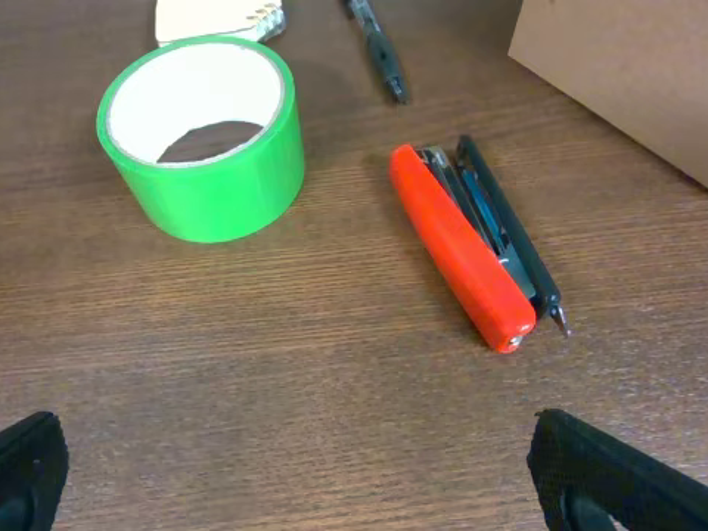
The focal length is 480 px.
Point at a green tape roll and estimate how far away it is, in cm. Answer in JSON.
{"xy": [210, 80], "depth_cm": 24.6}
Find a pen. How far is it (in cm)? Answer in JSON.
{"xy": [381, 49], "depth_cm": 28.2}
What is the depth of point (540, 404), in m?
0.18
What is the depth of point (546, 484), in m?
0.09
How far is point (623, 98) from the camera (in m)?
0.23
